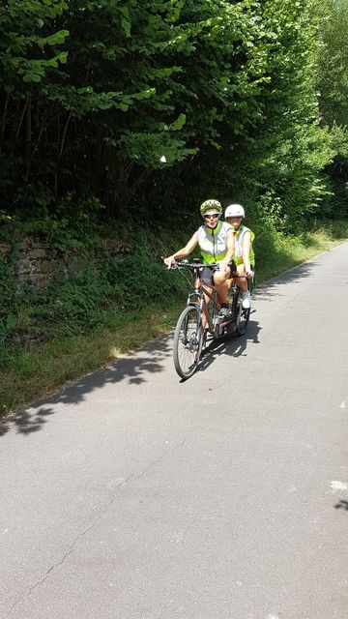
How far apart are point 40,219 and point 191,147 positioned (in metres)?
4.43

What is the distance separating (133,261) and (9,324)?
342 cm

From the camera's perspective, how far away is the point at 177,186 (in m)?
11.4

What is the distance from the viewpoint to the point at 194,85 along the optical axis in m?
8.27

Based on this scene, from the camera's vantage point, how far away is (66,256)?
24.2 feet

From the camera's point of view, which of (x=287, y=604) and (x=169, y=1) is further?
(x=169, y=1)

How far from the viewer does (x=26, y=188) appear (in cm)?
708

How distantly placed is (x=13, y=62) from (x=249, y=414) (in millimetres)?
4244

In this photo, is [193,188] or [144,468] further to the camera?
[193,188]

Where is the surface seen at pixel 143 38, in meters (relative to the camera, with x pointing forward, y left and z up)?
(6.44, 0.40, 3.56)

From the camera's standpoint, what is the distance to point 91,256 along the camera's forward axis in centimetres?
800

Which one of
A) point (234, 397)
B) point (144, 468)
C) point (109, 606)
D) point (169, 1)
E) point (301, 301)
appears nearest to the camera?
point (109, 606)

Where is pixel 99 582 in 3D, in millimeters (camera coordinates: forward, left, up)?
(2430, 371, -1354)

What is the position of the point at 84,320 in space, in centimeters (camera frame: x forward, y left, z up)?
(696, 127, -16)

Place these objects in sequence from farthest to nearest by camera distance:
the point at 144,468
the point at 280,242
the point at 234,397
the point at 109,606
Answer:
the point at 280,242
the point at 234,397
the point at 144,468
the point at 109,606

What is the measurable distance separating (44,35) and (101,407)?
488 centimetres

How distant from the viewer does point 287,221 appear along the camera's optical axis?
72.0 feet

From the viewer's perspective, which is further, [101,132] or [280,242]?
[280,242]

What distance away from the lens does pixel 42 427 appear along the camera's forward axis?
419cm

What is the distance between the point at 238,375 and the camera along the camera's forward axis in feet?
18.1

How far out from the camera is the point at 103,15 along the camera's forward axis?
595cm

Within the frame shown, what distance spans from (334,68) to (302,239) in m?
15.0

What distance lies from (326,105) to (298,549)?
36.0 meters
